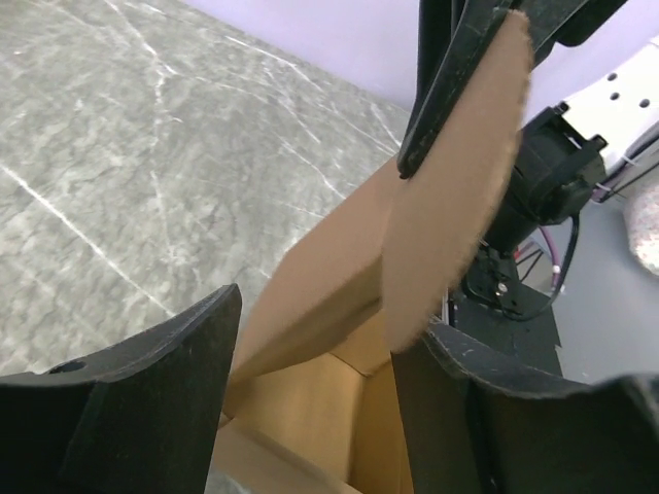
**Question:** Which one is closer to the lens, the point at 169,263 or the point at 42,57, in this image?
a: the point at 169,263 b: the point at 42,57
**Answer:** a

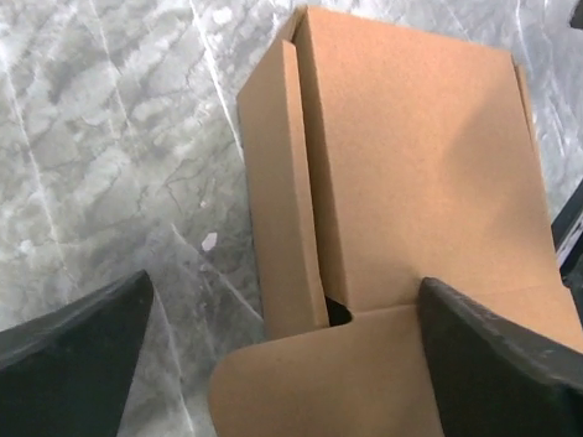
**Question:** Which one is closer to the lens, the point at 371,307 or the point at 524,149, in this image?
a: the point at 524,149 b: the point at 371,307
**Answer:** b

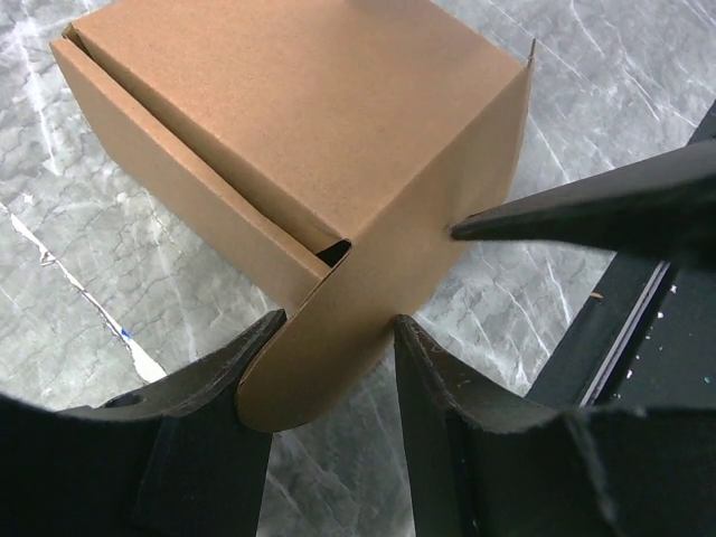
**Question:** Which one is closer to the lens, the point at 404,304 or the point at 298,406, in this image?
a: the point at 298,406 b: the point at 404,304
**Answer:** a

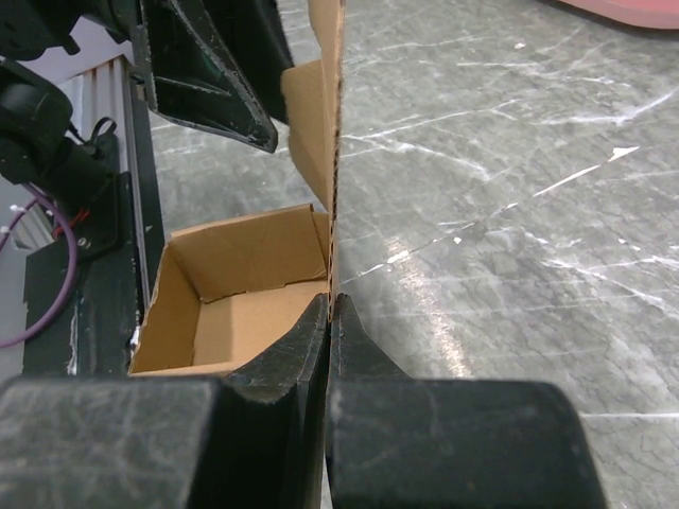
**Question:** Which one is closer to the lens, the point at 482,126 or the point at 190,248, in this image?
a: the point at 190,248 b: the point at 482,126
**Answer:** a

